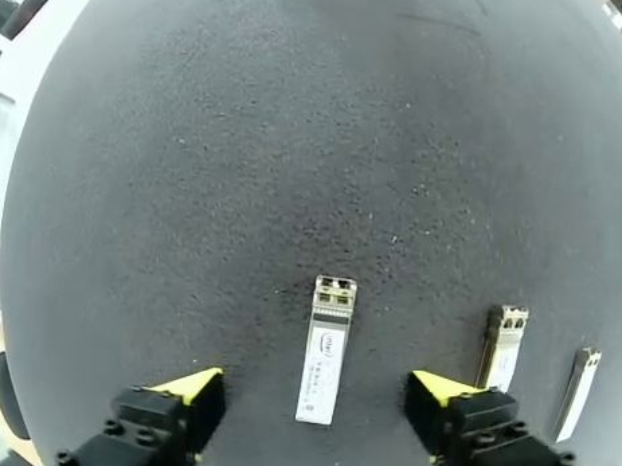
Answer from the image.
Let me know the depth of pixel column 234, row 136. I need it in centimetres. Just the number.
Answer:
11.0
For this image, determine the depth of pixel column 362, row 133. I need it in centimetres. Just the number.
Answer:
10.7
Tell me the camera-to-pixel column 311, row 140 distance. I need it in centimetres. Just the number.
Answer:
10.8
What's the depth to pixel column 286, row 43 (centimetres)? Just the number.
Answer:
11.5
